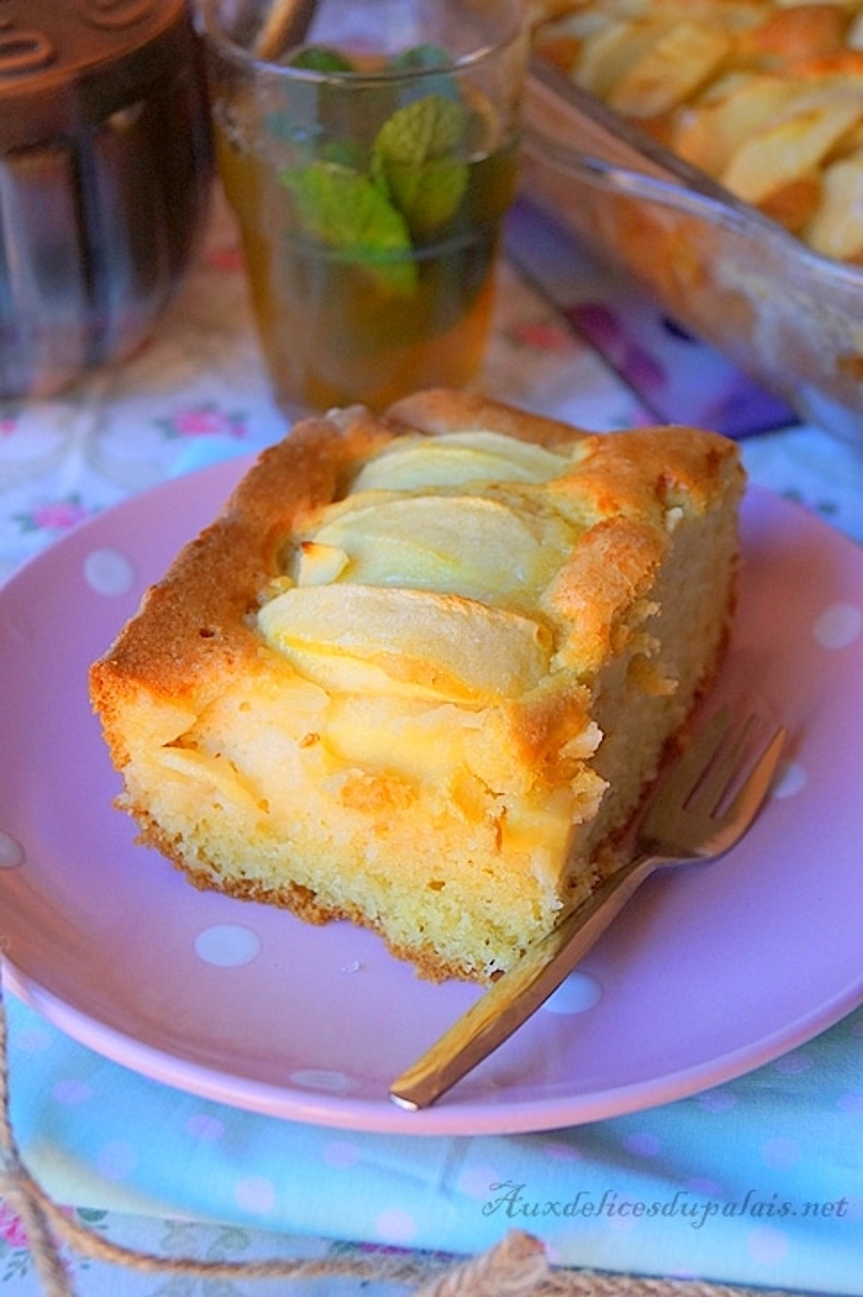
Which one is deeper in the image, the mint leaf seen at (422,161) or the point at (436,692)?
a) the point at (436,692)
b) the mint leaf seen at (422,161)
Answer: b) the mint leaf seen at (422,161)
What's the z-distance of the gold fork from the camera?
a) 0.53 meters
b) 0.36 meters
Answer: b) 0.36 meters
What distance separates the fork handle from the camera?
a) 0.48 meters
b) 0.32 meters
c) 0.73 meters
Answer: b) 0.32 meters
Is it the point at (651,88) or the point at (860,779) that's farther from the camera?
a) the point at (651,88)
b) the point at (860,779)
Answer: a) the point at (651,88)
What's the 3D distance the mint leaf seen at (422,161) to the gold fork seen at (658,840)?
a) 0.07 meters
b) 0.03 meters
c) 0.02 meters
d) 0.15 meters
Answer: d) 0.15 meters
